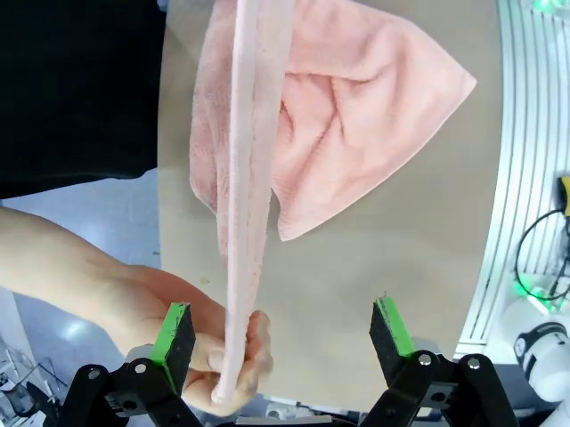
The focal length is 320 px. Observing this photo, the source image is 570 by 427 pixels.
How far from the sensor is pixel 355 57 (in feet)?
1.43

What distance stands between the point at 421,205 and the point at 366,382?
0.36m

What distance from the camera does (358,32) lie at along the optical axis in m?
0.44

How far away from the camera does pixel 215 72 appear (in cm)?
51.6

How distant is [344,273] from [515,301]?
430mm

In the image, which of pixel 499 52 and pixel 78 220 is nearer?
pixel 499 52

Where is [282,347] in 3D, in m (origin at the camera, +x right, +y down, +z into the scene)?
(-0.003, 0.252, 0.600)

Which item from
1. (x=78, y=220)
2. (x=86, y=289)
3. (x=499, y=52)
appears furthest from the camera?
(x=78, y=220)

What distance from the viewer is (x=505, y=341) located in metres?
0.58

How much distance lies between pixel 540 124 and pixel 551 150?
6.3 centimetres

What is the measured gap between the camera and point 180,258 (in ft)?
2.02

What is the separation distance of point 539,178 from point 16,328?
4188mm

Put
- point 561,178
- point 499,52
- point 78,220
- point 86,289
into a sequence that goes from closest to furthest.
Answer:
point 86,289 → point 499,52 → point 561,178 → point 78,220

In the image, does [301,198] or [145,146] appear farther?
[145,146]

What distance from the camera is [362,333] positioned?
1.803ft

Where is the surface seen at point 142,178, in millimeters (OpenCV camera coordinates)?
(-771, -219, 1633)

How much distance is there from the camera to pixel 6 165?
0.32 m

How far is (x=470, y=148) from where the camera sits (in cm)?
43.7

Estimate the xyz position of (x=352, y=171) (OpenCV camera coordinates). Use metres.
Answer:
(0.106, -0.074, 0.494)

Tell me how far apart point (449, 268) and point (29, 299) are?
3.22m

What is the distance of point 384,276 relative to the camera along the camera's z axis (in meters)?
0.52

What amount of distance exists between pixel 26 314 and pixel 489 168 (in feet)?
11.71

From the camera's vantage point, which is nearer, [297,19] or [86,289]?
[86,289]
